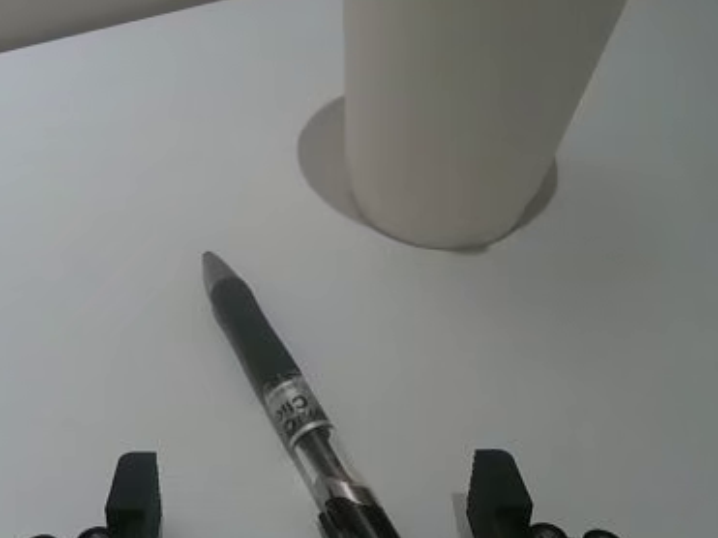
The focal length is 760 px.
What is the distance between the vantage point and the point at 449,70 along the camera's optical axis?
0.20 metres

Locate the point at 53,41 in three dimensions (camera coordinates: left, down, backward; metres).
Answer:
(0.134, -0.100, -0.329)

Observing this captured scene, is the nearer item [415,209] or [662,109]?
[415,209]

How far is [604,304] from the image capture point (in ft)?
0.78

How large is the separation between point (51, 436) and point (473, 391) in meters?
0.11

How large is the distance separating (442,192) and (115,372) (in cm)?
10.9

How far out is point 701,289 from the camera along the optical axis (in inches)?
9.69

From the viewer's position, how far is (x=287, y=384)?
0.633 ft

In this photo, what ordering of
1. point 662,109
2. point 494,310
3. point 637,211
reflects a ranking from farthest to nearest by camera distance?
point 662,109 > point 637,211 > point 494,310

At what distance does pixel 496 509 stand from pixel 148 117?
20.5cm

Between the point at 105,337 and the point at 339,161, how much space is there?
112mm

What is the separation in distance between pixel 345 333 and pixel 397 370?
19 mm

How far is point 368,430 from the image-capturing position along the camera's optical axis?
0.20 meters

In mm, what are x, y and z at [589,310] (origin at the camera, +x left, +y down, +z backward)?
(-69, 13, -235)

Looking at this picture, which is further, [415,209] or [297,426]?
[415,209]

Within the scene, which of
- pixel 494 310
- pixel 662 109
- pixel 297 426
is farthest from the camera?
pixel 662 109

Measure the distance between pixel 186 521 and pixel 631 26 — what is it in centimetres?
30.3

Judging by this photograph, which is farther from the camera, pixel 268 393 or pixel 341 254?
pixel 341 254

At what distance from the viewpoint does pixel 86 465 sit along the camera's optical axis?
183 mm

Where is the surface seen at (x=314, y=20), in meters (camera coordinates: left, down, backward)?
(0.021, -0.113, -0.353)

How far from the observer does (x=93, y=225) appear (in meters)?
0.25

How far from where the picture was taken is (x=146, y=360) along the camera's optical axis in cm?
20.8

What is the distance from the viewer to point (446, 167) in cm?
22.5
